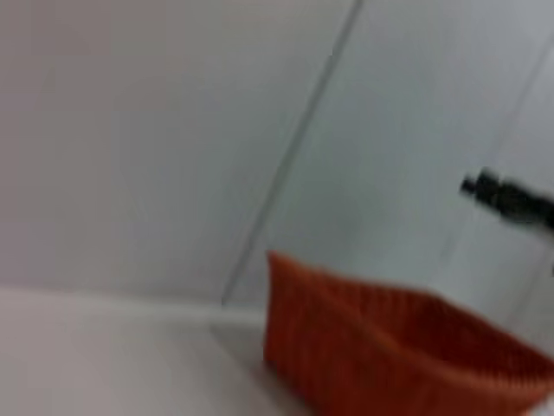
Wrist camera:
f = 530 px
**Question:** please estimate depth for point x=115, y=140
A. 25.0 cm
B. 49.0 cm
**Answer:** B

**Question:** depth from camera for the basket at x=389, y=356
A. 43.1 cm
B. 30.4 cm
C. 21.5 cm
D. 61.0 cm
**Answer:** A

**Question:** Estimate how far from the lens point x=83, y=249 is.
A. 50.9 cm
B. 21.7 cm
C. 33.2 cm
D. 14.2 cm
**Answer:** A

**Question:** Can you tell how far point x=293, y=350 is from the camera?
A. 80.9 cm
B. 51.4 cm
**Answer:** B

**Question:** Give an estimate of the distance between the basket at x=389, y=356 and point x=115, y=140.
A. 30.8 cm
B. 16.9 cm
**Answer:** A

